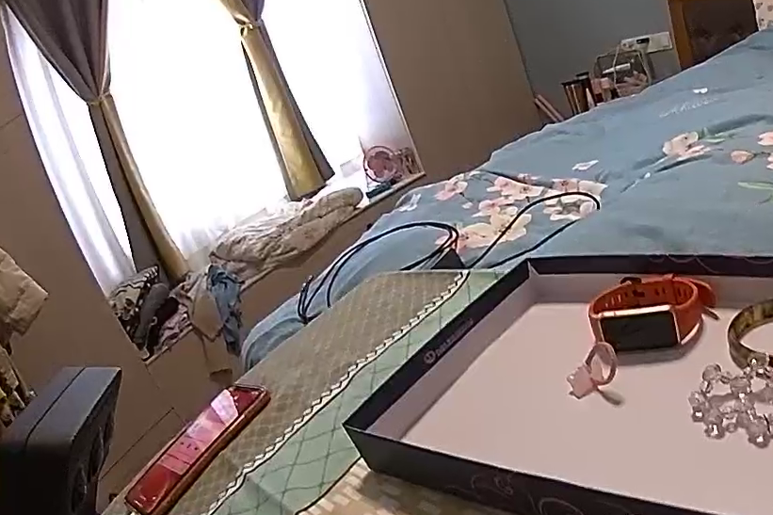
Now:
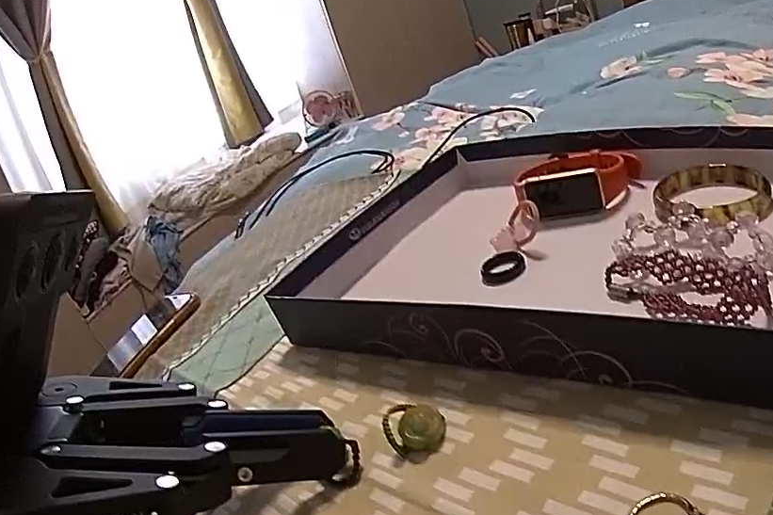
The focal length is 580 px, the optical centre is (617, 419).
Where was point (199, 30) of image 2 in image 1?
[259, 81]
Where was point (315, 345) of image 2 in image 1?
[396, 475]
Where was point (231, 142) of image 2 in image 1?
[292, 194]
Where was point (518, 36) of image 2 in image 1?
[576, 96]
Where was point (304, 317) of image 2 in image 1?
[383, 452]
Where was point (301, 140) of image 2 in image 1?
[363, 196]
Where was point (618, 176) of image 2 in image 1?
[692, 310]
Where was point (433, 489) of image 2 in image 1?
out of view
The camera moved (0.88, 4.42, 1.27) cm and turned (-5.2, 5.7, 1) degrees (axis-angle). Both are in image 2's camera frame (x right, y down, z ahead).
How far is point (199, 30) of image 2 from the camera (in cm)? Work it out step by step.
Same point in image 1: (259, 81)
Lens distortion: too large to triangulate
Estimated depth ~ 153.5 cm
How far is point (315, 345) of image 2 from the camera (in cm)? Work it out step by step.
Same point in image 1: (396, 475)
Lens distortion: too large to triangulate
Estimated depth ~ 26.7 cm
